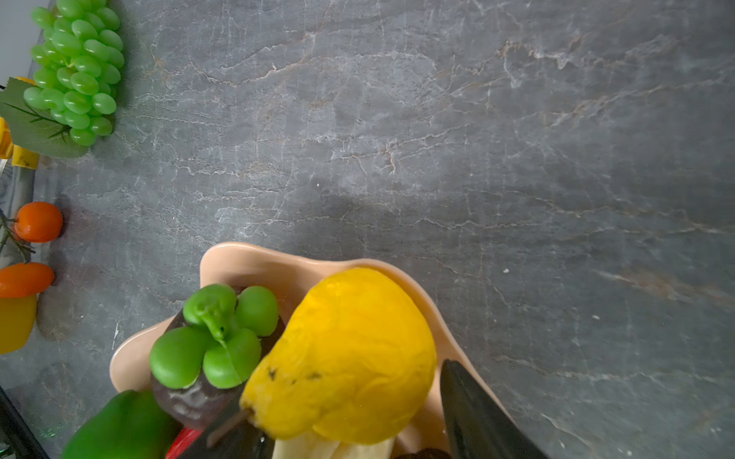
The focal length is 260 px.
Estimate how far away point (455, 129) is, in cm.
16.7
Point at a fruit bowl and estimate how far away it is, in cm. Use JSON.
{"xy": [236, 263], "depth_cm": 13.7}
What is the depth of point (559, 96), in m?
0.149
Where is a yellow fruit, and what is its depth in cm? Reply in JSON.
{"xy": [343, 378], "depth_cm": 7.0}
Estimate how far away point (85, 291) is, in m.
0.281
